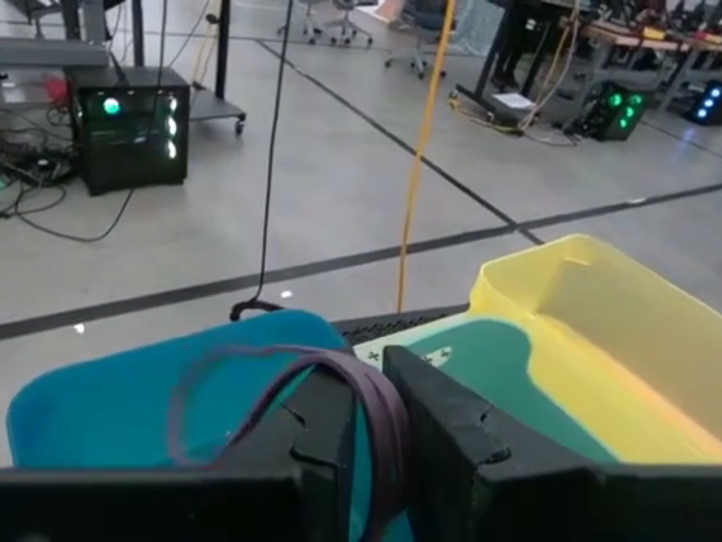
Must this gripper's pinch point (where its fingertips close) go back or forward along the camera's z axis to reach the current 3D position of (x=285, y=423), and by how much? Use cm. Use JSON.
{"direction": "back", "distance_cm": 4.2}

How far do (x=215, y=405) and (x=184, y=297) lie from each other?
159.5 centimetres

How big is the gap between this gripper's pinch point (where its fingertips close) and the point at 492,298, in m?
0.179

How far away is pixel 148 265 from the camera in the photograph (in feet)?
5.876

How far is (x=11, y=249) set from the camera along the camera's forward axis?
1697 millimetres

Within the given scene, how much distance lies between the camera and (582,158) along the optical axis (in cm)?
381.0

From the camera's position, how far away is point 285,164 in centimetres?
270.4

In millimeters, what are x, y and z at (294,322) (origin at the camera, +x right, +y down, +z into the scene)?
(-31, 23, 219)

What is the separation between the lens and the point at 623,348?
344mm

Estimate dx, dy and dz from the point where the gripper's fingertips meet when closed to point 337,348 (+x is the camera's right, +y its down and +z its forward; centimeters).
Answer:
(-1.3, 1.4, 10.4)

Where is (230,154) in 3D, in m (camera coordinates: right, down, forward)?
(-0.727, -0.647, 2.664)

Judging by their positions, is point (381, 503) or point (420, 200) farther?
point (420, 200)

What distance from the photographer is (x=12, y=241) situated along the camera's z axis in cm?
172.8

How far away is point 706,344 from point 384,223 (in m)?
2.135

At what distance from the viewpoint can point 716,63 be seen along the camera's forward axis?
5056 millimetres

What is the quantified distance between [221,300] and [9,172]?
1225 millimetres

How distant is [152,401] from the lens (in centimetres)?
19.0

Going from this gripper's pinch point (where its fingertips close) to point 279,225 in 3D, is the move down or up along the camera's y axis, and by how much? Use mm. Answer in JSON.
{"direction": "up", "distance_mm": 229}

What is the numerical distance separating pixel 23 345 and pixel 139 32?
5.741 ft

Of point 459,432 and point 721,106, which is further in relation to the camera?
point 721,106

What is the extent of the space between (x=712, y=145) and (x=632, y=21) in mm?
1479

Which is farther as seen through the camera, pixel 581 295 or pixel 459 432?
pixel 581 295

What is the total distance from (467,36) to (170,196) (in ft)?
13.321

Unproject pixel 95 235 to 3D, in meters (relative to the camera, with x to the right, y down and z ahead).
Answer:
(-1.061, -0.141, 1.865)

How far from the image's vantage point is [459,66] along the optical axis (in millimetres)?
4968

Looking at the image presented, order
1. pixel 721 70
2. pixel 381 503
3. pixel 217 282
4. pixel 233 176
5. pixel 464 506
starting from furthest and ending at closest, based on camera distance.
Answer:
pixel 721 70
pixel 233 176
pixel 217 282
pixel 381 503
pixel 464 506

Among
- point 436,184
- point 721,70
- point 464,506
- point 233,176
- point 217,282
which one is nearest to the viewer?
point 464,506
